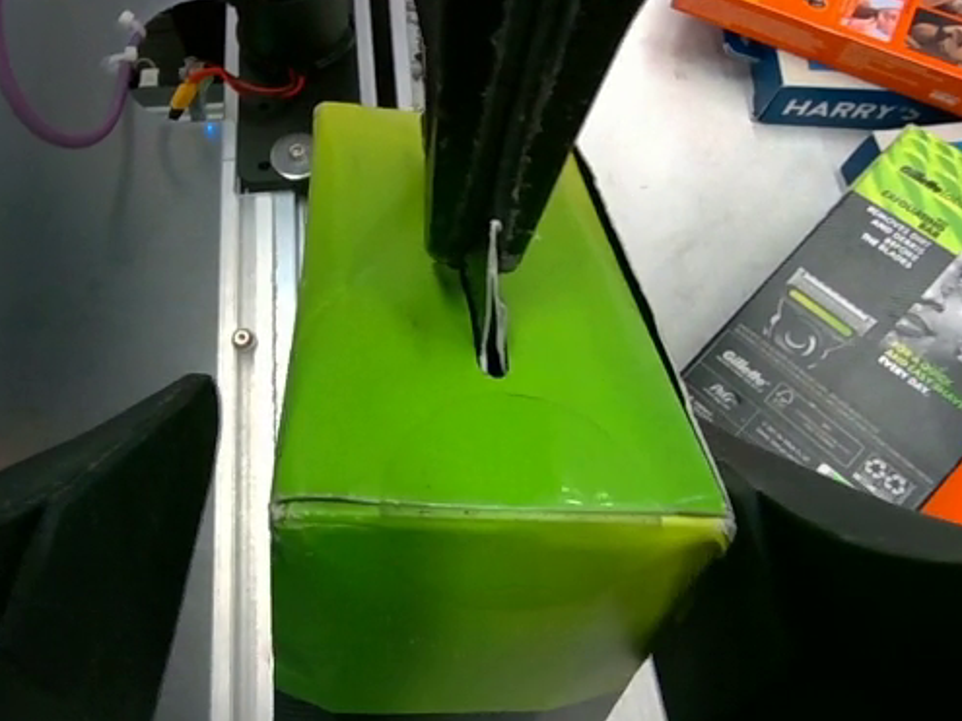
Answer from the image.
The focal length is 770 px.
If I poke the box located at (x=869, y=364) on its left side, will it slide toward the centre of the photo? -> no
Is the gripper's right side, from the camera's view, the side facing the orange pack located at (x=916, y=8)? -> yes
What sign is the box located at (x=869, y=364)'s horizontal offset from centre if leftward counts as positive, positive or negative? -> negative
